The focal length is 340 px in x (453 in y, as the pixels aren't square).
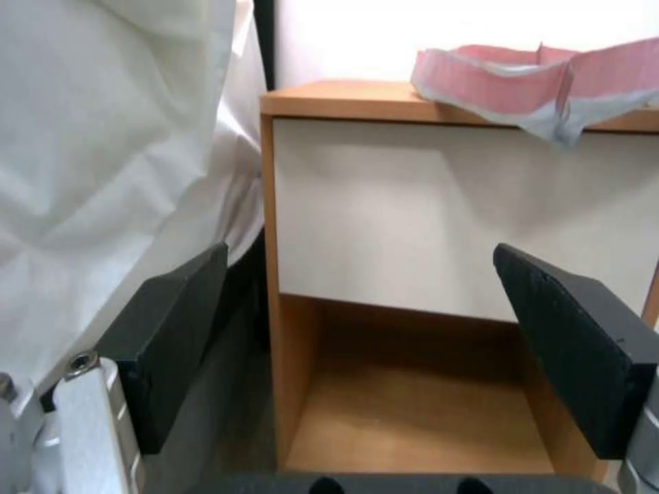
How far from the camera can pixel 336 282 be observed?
0.365 metres

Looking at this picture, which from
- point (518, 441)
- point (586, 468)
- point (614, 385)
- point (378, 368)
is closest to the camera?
point (614, 385)

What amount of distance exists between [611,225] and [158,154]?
0.365 metres

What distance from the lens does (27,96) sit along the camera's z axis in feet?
0.437

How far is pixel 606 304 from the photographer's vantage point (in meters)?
0.086

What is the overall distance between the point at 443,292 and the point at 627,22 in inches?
18.98

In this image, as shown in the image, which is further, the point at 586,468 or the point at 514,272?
the point at 586,468

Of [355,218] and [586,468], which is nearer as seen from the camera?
[355,218]

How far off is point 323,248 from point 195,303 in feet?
0.836

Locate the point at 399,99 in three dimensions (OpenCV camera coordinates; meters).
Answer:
(0.059, -0.095, 0.288)

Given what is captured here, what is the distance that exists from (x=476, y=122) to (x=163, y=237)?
0.874 feet

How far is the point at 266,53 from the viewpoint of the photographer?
1.952 feet

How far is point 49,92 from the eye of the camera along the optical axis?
140 mm

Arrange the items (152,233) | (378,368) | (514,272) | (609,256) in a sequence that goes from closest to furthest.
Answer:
(514,272) → (152,233) → (609,256) → (378,368)

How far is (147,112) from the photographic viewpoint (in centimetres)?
18.1

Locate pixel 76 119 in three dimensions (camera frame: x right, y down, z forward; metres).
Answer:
(-0.115, -0.043, 0.151)

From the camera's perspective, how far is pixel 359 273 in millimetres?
356

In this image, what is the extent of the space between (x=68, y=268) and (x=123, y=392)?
0.373 feet

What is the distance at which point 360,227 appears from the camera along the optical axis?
0.341 metres

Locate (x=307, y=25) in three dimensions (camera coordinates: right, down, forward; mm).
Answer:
(-40, -295, 597)

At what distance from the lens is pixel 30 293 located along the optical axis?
143 mm

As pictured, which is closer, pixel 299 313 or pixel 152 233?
pixel 152 233

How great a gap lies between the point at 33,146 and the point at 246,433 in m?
0.511
